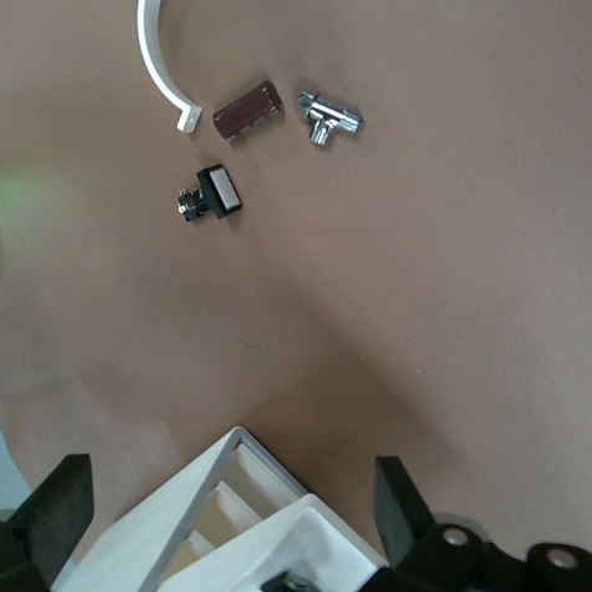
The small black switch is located 14 inches from the end effector's fingertips.
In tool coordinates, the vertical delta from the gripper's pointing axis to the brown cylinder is 8 inches up.
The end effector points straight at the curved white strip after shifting 4 inches to the left and 10 inches up.
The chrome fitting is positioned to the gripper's right.
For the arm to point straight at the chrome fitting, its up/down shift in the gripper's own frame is 8 inches up.
